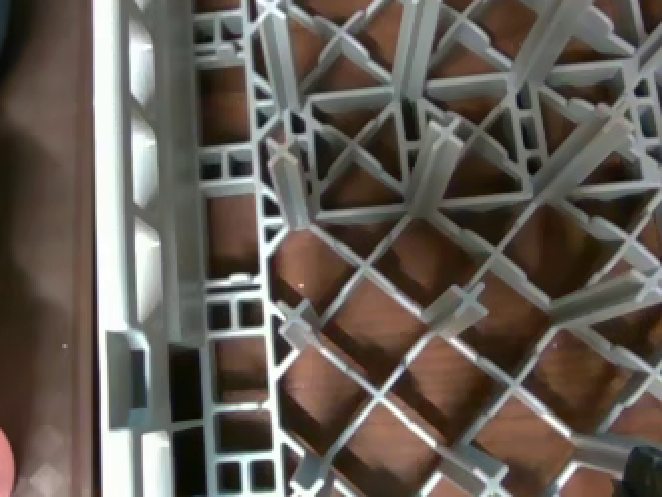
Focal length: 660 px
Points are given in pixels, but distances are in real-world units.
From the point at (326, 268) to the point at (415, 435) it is 3.2 inches.
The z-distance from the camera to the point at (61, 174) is 12.0 inches.
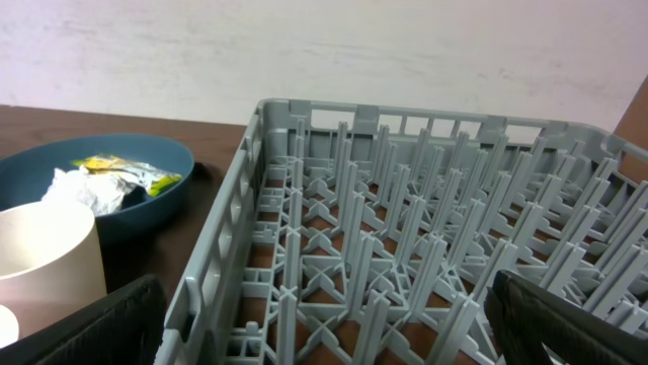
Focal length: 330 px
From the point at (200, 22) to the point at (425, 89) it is 15.3 inches.
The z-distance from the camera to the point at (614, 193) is 17.0 inches.
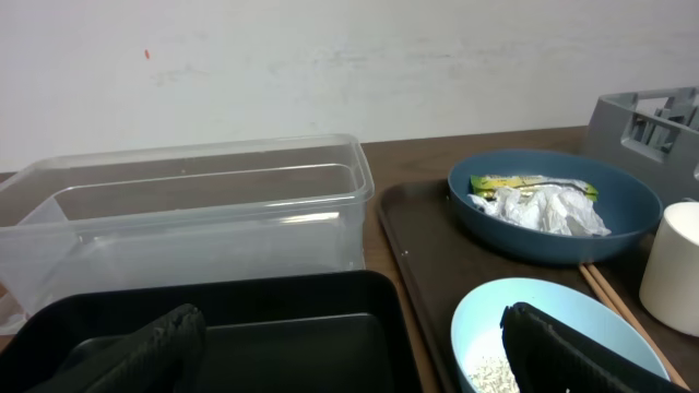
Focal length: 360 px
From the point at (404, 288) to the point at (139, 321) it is 8.9 inches.
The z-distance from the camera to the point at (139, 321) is 11.2 inches.
